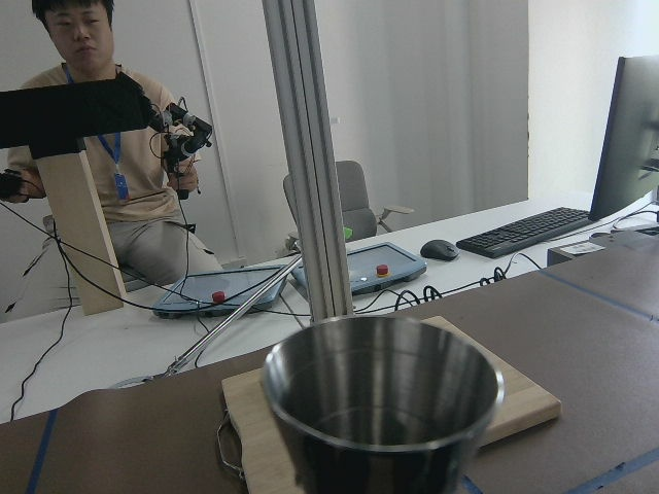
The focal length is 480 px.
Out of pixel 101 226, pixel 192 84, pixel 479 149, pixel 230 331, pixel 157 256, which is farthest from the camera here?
pixel 479 149

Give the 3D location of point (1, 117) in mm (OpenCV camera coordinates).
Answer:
(-715, -287, 1036)

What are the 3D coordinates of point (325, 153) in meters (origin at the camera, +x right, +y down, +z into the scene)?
(-0.006, -0.131, 0.652)

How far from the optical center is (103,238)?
1.175m

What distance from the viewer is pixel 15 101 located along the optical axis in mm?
1035

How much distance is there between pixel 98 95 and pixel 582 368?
3.582 ft

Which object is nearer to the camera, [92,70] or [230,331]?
[230,331]

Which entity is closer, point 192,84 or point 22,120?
point 22,120

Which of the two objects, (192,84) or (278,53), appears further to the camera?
(192,84)

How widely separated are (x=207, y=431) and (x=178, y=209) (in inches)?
50.55

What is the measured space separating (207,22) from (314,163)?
2.053 meters

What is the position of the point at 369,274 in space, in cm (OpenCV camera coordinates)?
(9.4, 5.9, 115.3)

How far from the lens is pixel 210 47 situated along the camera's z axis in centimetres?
238.0

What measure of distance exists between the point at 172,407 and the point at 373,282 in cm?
59.4

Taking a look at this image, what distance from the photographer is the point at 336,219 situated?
0.680 m

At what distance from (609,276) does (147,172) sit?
4.486 ft

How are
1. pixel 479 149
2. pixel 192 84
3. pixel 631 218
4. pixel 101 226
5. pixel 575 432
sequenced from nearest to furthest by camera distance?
pixel 575 432
pixel 101 226
pixel 631 218
pixel 192 84
pixel 479 149

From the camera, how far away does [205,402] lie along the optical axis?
607 mm

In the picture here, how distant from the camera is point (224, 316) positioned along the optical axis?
1.087 metres

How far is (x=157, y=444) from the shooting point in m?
0.543

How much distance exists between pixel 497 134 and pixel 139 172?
5.853ft

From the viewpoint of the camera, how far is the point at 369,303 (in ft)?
3.423

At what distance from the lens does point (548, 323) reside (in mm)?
687
